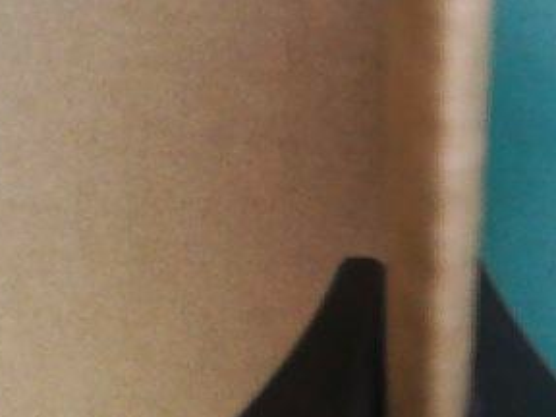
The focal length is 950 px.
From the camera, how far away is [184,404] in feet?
0.624

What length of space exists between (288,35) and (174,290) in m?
0.053

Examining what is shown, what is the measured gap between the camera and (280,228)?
0.173 meters

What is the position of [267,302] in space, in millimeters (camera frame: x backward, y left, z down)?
(-179, 2, 17)

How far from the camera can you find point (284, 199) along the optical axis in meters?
0.171

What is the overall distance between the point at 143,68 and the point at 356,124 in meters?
0.038

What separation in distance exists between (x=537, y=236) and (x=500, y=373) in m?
0.083

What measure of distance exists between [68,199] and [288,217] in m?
0.040

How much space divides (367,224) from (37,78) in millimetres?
63

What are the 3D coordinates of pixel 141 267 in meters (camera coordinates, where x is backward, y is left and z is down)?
(-0.181, 0.024, 0.010)

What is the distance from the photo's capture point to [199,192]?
174 mm

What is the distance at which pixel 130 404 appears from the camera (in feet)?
0.631

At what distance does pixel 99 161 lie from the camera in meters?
0.175

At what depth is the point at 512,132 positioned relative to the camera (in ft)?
0.536

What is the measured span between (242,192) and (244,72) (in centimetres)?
2.2

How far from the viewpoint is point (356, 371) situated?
9.2 centimetres

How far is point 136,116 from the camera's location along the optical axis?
0.170 meters

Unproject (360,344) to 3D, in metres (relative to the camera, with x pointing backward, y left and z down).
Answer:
(-0.097, -0.008, 0.013)
